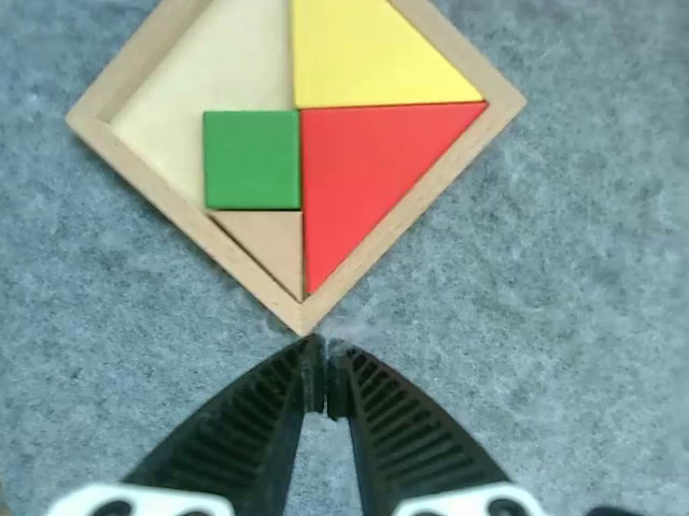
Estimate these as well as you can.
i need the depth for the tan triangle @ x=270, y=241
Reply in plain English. Maybe 18.3 cm.
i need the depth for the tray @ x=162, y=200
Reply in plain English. Maybe 18.1 cm.
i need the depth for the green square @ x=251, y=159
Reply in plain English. Maybe 17.7 cm.
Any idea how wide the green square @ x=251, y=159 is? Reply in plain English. About 3.5 cm.
